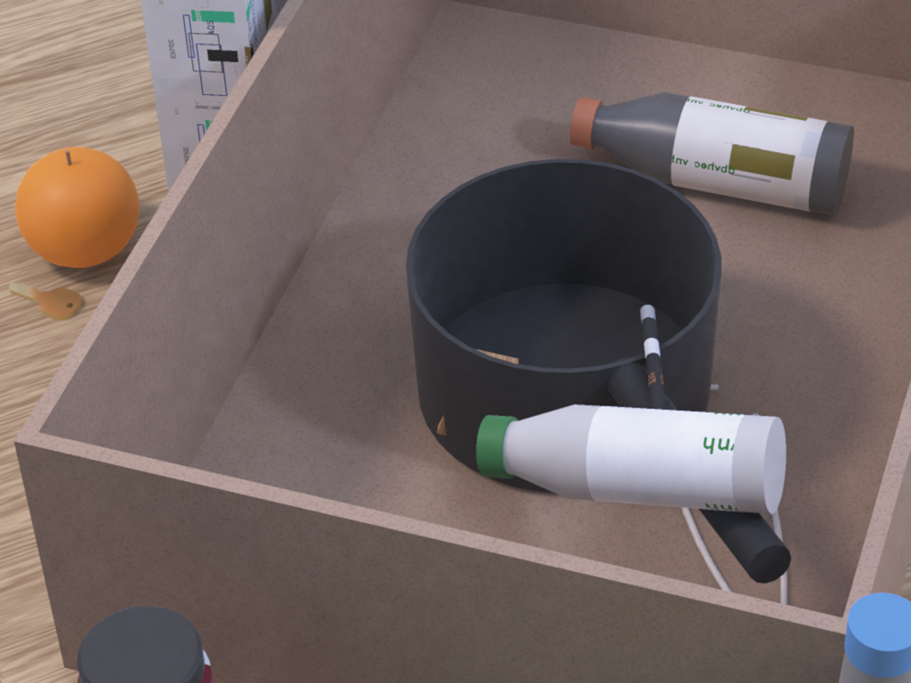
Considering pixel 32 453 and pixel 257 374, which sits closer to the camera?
pixel 32 453

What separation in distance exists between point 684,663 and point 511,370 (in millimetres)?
227

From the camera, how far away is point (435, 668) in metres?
1.193

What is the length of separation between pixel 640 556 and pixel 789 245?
263mm

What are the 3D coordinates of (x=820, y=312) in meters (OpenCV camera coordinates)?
(0.212, -0.017, 1.463)

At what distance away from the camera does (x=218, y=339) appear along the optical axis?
4.574ft

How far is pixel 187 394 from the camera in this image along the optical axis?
1.364 metres

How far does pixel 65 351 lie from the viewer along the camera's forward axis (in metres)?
1.463

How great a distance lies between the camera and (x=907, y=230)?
4.957ft

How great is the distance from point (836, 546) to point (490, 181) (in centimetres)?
28.0

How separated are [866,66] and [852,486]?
360 millimetres

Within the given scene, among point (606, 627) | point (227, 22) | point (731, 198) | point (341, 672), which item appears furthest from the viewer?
point (731, 198)

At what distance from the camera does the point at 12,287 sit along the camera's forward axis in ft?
4.916

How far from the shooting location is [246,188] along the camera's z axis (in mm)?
1389

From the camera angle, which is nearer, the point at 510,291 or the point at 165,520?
the point at 165,520

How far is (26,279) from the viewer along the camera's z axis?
150.8cm

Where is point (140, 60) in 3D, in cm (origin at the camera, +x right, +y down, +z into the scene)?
(-20.8, -18.5, 165.7)
